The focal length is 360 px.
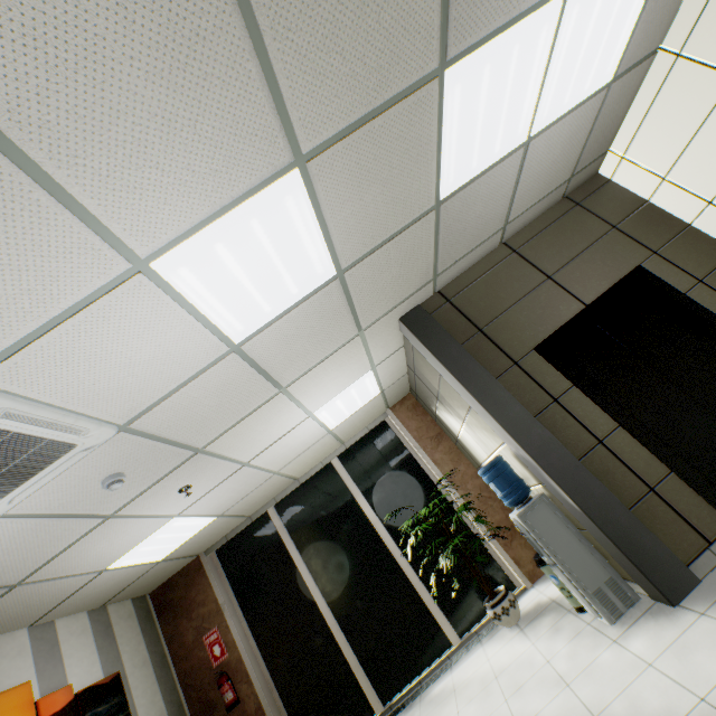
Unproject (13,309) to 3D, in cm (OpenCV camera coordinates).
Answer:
(-157, -22, 163)

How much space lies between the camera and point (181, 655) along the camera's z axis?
5.48 m

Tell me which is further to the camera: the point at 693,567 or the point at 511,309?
the point at 511,309

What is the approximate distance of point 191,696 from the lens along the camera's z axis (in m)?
5.24

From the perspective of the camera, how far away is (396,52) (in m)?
1.83

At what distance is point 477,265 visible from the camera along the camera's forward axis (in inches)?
165

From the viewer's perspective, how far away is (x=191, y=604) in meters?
5.73

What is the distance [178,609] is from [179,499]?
10.1 ft

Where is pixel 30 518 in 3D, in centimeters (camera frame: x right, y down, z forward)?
(-252, 123, 275)

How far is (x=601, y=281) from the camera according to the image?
3.84 meters

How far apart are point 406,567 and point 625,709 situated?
3.60 meters

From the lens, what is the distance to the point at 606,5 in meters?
2.47

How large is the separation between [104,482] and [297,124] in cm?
304

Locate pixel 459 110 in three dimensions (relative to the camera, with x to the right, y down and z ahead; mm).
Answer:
(667, -1632, 2357)

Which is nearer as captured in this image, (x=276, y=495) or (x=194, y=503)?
(x=194, y=503)

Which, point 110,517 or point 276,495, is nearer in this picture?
point 110,517

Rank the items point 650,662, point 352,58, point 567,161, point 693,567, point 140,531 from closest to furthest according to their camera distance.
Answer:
point 352,58
point 650,662
point 693,567
point 567,161
point 140,531

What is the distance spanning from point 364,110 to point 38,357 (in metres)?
2.17

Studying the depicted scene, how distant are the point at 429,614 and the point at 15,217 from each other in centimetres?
630

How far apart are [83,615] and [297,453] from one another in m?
3.44

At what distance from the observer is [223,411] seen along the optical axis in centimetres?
327

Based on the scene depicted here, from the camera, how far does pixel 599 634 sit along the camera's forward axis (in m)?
3.03

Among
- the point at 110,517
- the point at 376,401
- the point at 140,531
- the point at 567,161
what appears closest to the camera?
the point at 110,517
